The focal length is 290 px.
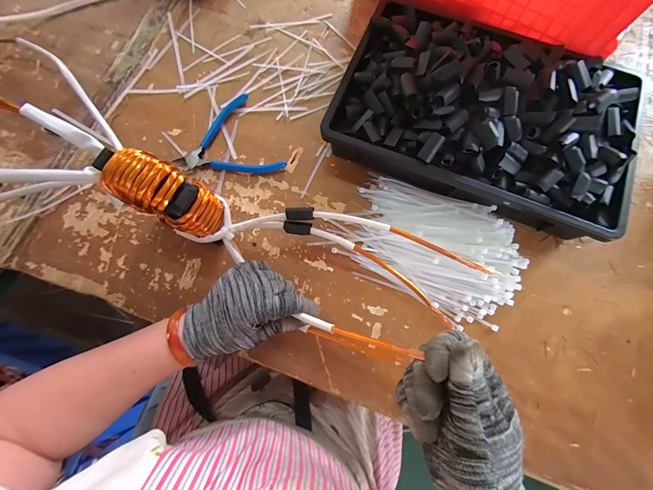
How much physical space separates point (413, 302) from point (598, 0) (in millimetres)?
428

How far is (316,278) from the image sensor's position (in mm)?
380

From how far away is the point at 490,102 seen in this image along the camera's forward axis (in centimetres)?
34.6

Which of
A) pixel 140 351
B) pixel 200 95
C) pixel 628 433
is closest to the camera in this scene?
pixel 140 351

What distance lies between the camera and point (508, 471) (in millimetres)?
183

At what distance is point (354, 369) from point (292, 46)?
0.493 m

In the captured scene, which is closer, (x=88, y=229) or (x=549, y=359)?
(x=549, y=359)

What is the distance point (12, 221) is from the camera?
38.6 centimetres

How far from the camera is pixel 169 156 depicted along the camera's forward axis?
1.369 ft

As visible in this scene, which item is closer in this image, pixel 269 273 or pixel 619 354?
pixel 269 273

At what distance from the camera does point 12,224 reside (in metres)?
0.384

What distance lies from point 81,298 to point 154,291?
0.895m

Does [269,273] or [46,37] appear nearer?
[269,273]

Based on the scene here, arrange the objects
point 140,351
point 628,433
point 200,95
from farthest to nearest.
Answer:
point 200,95 > point 628,433 > point 140,351

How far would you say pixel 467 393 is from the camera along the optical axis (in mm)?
192

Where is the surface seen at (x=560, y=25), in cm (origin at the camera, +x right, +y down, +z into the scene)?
(31.3, -29.4, 39.2)

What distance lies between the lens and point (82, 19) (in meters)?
0.480

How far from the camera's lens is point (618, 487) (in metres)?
0.324

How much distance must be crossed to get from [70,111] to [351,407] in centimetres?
61.7

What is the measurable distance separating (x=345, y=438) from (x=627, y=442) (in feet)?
1.112

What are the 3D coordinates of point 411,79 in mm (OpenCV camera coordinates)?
(101, -198, 350)

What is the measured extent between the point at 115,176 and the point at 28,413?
0.725 feet

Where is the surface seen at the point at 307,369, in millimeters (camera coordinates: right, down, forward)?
(-23, 150, 352)
